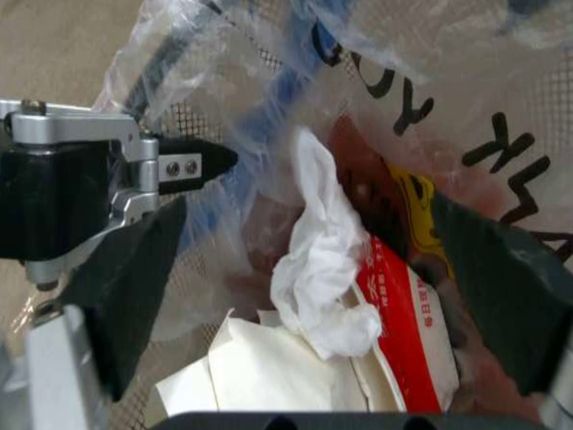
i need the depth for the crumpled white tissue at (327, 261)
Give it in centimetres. 21.6 cm
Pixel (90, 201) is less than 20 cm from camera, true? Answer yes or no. yes
